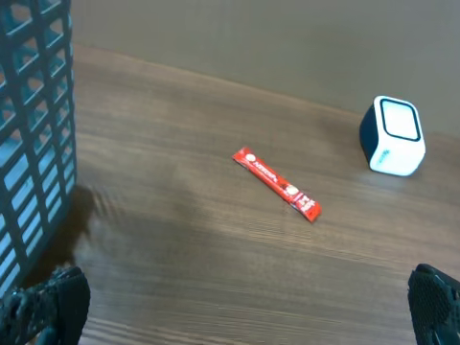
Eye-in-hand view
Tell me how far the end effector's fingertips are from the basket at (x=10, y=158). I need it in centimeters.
18.8
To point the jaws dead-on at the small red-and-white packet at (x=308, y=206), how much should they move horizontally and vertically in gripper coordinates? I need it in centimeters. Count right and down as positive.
(8.1, 16.1)
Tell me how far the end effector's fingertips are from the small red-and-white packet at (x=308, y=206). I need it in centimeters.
35.0
